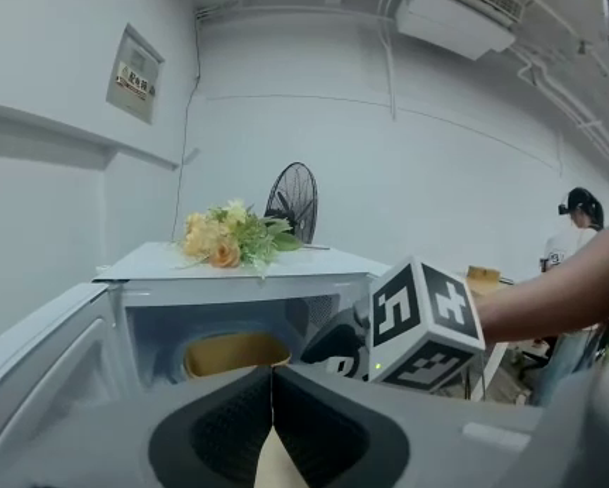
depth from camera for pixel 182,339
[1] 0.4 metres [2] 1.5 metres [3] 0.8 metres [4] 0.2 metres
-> [1]
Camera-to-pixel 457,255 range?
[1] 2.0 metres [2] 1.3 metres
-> [1]
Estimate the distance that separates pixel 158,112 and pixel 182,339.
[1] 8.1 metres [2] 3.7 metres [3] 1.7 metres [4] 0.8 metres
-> [3]
